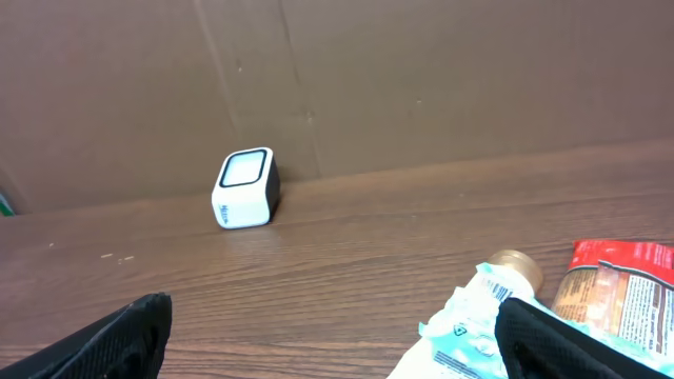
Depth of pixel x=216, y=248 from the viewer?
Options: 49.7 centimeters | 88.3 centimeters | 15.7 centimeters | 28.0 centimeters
49.7 centimeters
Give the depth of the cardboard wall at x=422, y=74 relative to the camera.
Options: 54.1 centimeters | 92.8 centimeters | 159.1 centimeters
54.1 centimeters
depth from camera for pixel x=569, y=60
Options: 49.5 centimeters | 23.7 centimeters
49.5 centimeters
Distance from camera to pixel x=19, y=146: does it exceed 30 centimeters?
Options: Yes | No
Yes
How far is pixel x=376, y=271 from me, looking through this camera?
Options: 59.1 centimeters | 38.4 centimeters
38.4 centimeters
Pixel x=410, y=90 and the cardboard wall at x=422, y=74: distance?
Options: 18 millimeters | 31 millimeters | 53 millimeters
31 millimeters
